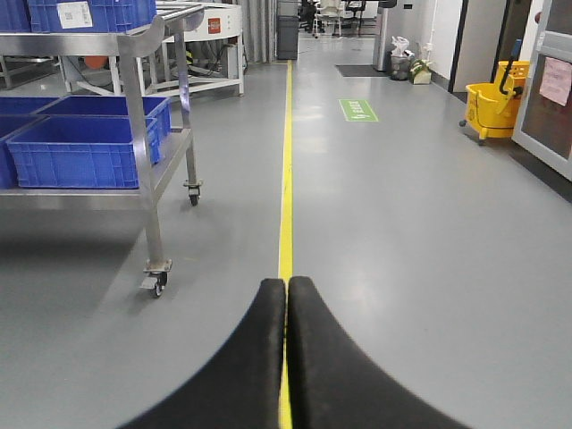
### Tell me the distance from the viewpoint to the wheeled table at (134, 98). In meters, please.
1.31 meters

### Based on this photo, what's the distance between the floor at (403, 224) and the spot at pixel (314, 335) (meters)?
2.09 meters

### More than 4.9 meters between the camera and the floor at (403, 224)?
no

